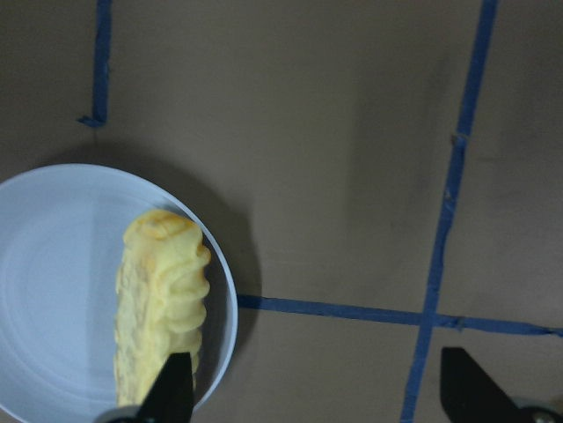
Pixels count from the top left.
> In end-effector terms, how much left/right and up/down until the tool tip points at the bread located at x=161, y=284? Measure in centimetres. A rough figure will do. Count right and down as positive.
-8, -1
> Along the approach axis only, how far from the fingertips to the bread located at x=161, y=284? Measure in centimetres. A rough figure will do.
7
